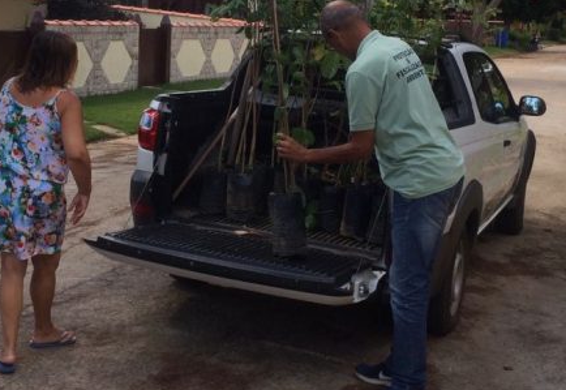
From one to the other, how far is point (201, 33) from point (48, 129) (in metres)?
16.3

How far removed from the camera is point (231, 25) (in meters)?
21.3

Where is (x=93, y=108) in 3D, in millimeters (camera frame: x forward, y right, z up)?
(14996, -3028, 1367)

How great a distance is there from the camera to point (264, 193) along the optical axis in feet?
17.4

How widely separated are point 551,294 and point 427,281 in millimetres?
2397

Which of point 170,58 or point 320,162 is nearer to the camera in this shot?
point 320,162

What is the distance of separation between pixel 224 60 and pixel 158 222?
1690 centimetres

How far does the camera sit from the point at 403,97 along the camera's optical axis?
4052 millimetres

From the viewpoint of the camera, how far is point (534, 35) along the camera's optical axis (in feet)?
150

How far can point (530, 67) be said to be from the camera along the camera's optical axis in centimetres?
3179

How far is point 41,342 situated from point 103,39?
41.3 feet

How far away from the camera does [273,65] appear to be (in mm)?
5181

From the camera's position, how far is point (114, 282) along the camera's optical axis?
5.98 meters

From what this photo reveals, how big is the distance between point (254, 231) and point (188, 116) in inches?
30.6

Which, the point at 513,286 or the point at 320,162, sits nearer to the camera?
the point at 320,162

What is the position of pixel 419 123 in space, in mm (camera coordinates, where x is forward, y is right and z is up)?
(4079, 571, 305)

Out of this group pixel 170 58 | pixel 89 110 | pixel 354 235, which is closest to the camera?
pixel 354 235

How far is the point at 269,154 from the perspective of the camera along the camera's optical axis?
18.3 ft

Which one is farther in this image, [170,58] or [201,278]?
[170,58]

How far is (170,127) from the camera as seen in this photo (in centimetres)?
525

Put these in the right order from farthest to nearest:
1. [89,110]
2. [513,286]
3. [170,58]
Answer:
1. [170,58]
2. [89,110]
3. [513,286]

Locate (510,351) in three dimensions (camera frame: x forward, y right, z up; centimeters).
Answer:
(515, 117, -80)

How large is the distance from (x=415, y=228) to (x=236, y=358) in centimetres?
123
